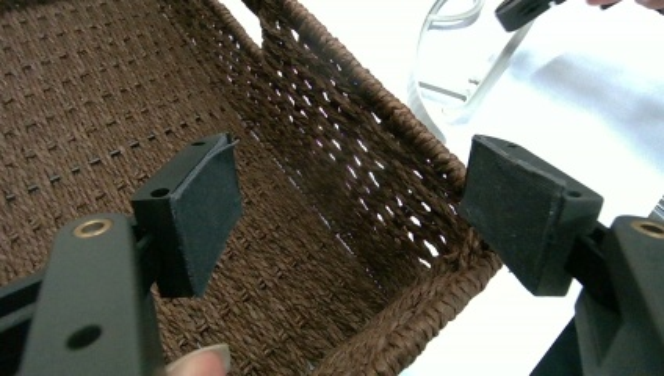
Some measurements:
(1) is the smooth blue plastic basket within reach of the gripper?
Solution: The basket in view is brown and woven, not smooth blue plastic, and its rim is between the gripper jaws.
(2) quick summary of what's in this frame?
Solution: An open dark gripper is positioned around the rim of a brown woven basket on a white surface, with a fingertip at the bottom edge and a pale curved object in the background.
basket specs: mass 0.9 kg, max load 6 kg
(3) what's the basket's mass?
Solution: 0.9 kg
(4) Find the real distance, not the image one, between the spot at (x=271, y=293) and the spot at (x=583, y=41). Measure in inches.
Solution: 17.4 inches.
(5) Estimate how far from the lens the spot at (x=165, y=271) is. Measure in inches.
Solution: 3.1 inches.
(6) Estimate how far from the lens the brown woven basket at pixel (x=376, y=86) is. Measure in inches.
Solution: 5.0 inches.
(7) Where along the depth axis is the spot at (x=47, y=282), counting from the camera? Measure in inches.
Solution: 2.3 inches.
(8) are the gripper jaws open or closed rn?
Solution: open
